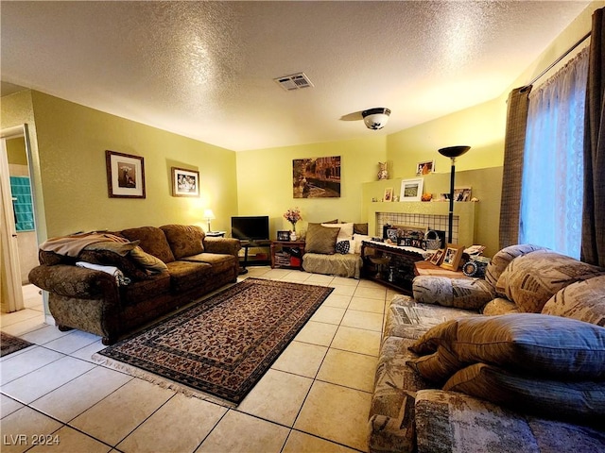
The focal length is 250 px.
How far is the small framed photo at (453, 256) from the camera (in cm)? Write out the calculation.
Edges: (456, 245), (449, 270)
Actual span: about 26.6 cm
Span in the image = sqrt((456 - 449)^2 + (270 - 245)^2) = 26 px
Depth = focal length * actual span / span in the image = 250 * 26.6 / 26 = 255.8 cm
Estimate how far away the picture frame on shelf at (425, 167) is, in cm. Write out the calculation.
Edges: (416, 168), (434, 168)
Actual span: about 25.7 cm
Span in the image = 434 - 416 = 18 px
Depth = focal length * actual span / span in the image = 250 * 25.7 / 18 = 356.9 cm
